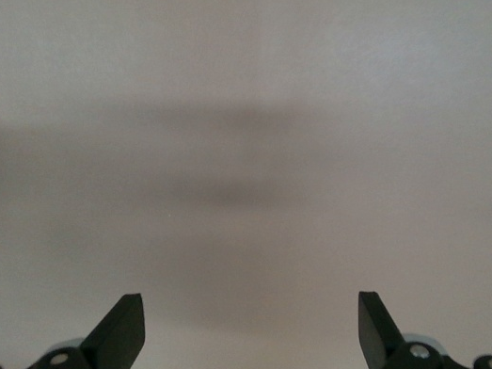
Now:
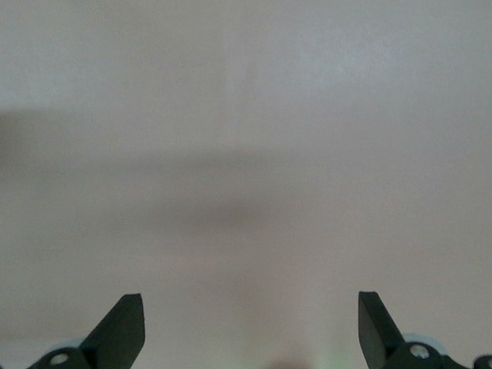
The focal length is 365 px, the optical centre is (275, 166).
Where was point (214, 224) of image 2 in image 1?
[221, 296]
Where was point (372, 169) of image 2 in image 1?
[448, 254]
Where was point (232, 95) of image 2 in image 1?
[261, 130]
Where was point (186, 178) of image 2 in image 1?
[188, 233]
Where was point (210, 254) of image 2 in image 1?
[211, 333]
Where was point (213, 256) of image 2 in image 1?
[215, 335]
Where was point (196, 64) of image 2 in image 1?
[214, 81]
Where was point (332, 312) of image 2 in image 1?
out of view
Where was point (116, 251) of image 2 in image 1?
[92, 312]
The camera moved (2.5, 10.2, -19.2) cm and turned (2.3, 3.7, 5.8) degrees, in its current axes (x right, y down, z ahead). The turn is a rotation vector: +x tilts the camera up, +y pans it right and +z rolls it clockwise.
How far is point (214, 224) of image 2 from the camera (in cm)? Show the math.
In image 1: (221, 296)
Lens distortion: small
Without the rotation = (221, 296) rotated by (-2.3, -3.7, -5.8) degrees = (210, 320)
Disparity in y = 320 - 224 = 96 px
Pixels from centre = 320 - 166 = 154 px
Depth = (focal length * move down - pixels from centre * move ahead) / disparity = (365 * 10.2 - 154 * (-19.2)) / 96 = (3723 - (-2956.8)) / 96 = 6679.8 / 96 = 69.6 cm
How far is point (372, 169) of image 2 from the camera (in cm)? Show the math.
In image 1: (448, 254)
Lens distortion: small
Without the rotation = (448, 254) rotated by (-2.3, -3.7, -5.8) degrees = (430, 250)
Disparity in y = 250 - 169 = 81 px
Pixels from centre = 250 - 166 = 84 px
Depth = (focal length * move down - pixels from centre * move ahead) / disparity = (365 * 10.2 - 84 * (-19.2)) / 81 = (3723 - (-1612.8)) / 81 = 5335.8 / 81 = 65.9 cm
